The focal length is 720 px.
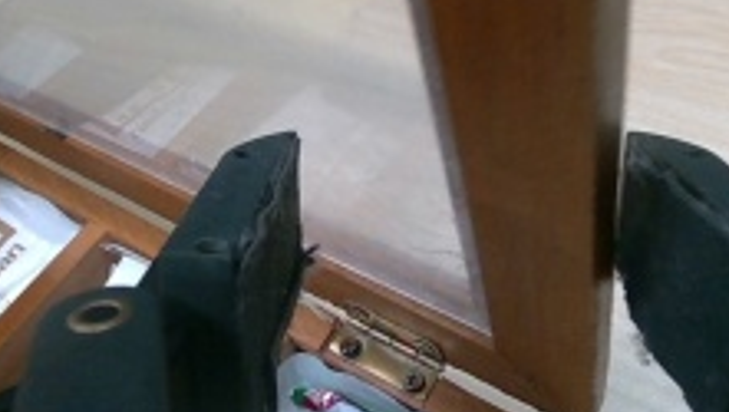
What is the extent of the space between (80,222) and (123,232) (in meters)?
0.02

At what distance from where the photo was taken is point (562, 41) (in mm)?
60

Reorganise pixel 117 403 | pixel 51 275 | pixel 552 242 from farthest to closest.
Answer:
pixel 51 275
pixel 552 242
pixel 117 403

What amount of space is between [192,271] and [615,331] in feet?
0.50

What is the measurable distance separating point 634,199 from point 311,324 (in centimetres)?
8.9

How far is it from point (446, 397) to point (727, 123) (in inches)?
5.62

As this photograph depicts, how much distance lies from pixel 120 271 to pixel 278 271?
0.12m

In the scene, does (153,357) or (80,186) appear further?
(80,186)

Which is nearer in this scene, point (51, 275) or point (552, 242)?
point (552, 242)

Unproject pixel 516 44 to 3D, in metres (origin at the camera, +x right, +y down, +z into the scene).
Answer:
(0.014, -0.015, 0.063)

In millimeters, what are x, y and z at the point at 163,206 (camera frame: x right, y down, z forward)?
(-51, 0, 188)

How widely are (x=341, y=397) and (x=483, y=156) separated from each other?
0.09 metres

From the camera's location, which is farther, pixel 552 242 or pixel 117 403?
pixel 552 242

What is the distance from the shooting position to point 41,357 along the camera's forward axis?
0.06 m

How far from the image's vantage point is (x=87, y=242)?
188 mm

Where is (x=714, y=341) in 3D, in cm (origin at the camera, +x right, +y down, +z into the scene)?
(3.6, 1.4, 7.4)

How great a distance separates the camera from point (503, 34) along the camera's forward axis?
64 mm

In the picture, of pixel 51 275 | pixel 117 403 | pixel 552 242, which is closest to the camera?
pixel 117 403

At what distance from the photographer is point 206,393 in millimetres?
75

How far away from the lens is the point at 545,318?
0.320ft

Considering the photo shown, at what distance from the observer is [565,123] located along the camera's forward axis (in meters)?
0.07

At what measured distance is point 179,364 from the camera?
0.07 m

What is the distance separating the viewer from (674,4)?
0.845 ft
